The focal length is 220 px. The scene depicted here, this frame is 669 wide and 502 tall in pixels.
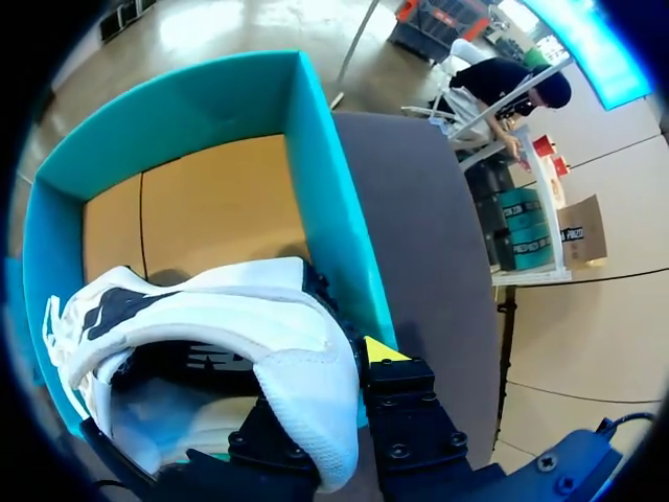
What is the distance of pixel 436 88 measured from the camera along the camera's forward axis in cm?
161.9

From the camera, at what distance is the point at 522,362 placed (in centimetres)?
122.0

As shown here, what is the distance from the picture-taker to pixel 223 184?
22.1 centimetres

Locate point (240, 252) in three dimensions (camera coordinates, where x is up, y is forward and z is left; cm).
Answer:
(0.5, 22.3, 12.0)

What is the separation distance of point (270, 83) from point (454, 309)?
1.261ft

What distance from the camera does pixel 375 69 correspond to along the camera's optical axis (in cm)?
139.6

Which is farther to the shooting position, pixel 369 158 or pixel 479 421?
pixel 479 421

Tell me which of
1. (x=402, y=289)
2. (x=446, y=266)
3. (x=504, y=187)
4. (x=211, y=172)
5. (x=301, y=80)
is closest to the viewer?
(x=301, y=80)

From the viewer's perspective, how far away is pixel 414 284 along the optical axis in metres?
0.297

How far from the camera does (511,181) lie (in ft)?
3.700

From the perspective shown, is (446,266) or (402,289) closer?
(402,289)

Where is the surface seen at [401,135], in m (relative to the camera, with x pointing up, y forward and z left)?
(0.208, 0.329, -0.090)

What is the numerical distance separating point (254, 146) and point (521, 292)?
1896 millimetres

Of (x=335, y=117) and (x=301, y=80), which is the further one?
(x=335, y=117)

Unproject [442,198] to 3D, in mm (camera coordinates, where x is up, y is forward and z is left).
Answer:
(99, 337, -156)

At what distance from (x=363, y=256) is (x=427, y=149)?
0.320m

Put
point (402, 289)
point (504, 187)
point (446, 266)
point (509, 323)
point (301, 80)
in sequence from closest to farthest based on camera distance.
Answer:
point (301, 80) → point (402, 289) → point (446, 266) → point (504, 187) → point (509, 323)

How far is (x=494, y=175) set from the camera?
1.063 meters

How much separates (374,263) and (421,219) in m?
0.221

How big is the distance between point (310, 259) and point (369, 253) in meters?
0.136

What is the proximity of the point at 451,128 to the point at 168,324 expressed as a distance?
51.83 inches

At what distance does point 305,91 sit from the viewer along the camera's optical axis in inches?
5.41

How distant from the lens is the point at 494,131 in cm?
76.4
